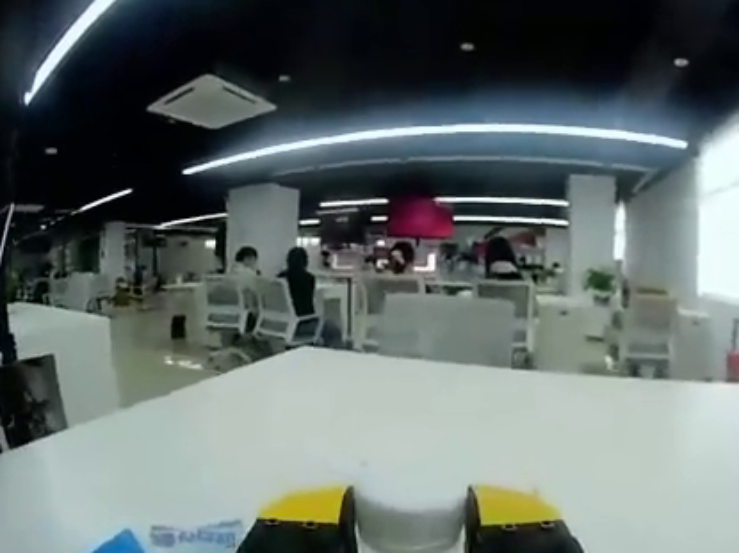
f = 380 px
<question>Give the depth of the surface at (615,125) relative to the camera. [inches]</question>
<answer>130.4in</answer>
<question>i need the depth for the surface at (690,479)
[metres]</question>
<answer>0.321m</answer>
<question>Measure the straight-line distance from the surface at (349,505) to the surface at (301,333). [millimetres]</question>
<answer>3214mm</answer>
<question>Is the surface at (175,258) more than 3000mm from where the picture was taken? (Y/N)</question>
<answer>Y</answer>
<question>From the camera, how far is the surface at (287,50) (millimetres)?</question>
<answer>2602mm</answer>
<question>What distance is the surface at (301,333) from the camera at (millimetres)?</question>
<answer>3223mm</answer>
